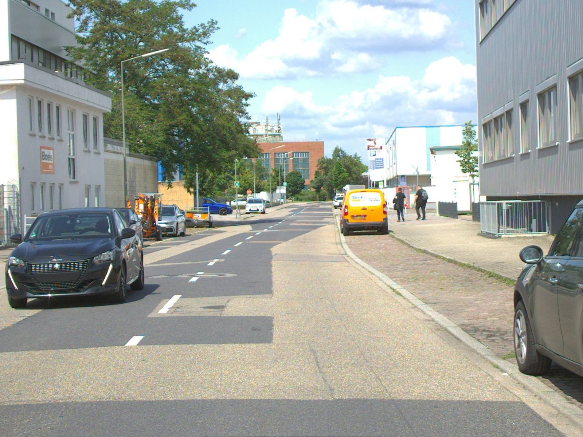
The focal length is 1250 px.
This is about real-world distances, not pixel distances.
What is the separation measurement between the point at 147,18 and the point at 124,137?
8.81 meters

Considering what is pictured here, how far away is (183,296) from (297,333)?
5647 mm

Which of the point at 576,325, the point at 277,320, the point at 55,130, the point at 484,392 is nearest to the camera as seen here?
the point at 576,325

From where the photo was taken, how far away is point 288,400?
937 cm

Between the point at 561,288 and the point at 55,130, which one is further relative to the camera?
the point at 55,130

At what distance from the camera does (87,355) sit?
12.2 m

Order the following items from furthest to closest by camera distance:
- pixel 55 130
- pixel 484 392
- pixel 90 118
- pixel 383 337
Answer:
pixel 90 118
pixel 55 130
pixel 383 337
pixel 484 392

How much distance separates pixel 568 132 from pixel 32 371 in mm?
23955

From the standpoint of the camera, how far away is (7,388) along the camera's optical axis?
10204 mm

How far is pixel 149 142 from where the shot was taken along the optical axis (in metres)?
68.6

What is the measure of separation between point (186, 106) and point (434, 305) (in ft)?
177

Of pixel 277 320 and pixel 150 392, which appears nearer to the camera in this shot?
pixel 150 392

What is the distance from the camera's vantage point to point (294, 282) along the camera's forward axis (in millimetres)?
22492

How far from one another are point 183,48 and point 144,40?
2.45 m

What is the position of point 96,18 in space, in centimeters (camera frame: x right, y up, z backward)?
(-1125, 1143, -7187)

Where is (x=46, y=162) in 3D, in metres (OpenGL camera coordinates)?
(-8.87, 2.03, -45.10)

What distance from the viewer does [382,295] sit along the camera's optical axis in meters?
20.0

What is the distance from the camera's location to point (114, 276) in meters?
18.7

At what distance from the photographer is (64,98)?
47988 mm

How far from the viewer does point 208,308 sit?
57.1 ft

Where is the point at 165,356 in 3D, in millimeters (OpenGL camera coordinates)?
(-1215, -1322, -12054)

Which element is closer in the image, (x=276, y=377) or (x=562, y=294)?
(x=562, y=294)

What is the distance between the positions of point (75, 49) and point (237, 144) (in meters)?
11.7
